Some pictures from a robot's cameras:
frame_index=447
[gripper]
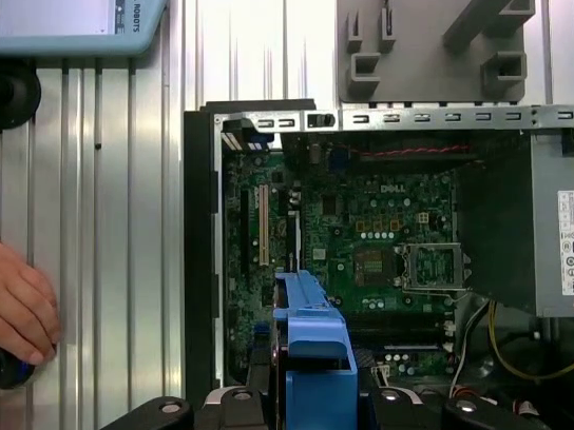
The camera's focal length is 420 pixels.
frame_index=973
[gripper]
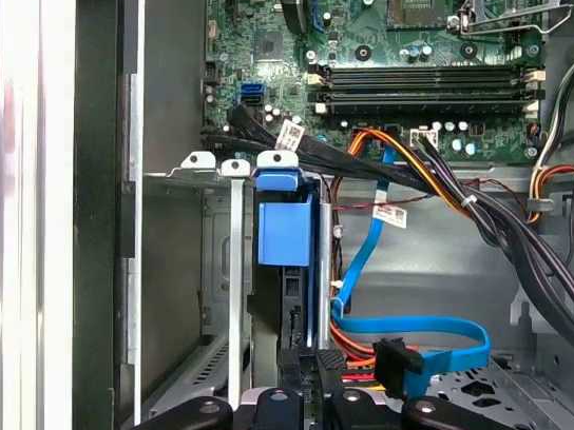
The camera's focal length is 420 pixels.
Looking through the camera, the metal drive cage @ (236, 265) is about 18.1 cm away.
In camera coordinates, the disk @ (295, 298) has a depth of 18.0 cm.
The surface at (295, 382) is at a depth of 13.8 cm.
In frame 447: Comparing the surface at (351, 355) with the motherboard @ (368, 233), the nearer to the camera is the surface at (351, 355).
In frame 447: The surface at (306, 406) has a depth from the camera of 12.3 cm.
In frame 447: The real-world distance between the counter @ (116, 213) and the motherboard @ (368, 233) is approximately 28.7 cm.
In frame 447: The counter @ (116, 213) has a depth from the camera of 48.1 cm.
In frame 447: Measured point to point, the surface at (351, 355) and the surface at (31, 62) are 53.2 cm apart.
